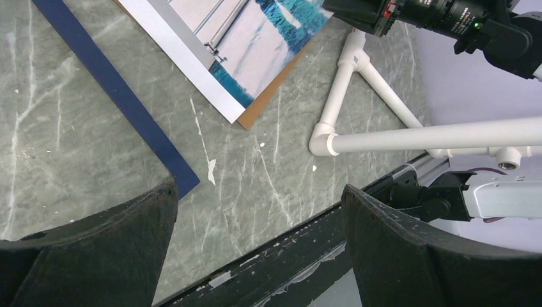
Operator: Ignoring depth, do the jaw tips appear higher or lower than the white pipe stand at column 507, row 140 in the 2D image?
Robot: Lower
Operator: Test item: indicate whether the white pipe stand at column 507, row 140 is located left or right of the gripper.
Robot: Right
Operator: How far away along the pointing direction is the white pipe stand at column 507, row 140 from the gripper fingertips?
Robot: 84 mm
